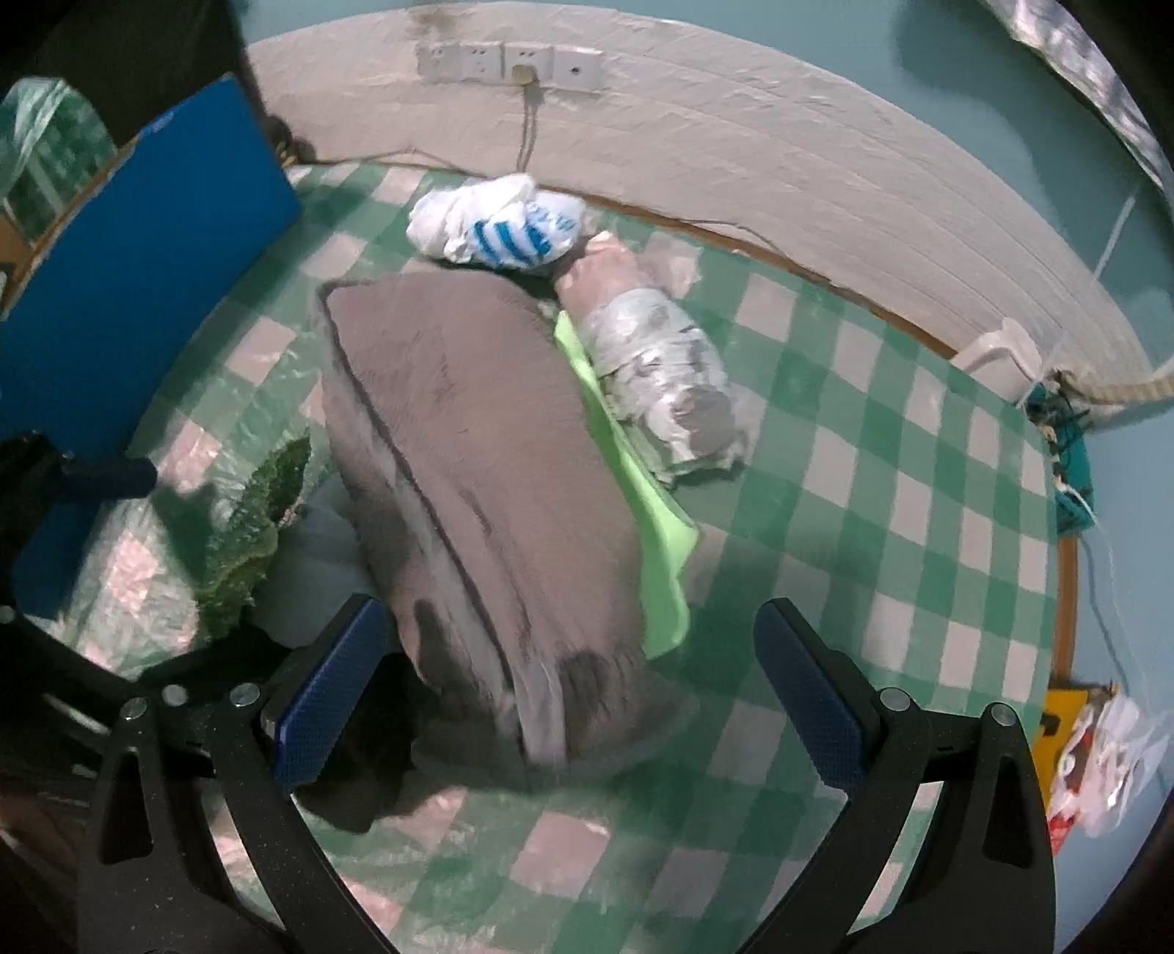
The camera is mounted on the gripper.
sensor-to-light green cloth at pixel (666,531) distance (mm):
186
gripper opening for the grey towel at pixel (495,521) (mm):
84
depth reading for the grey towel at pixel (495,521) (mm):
139
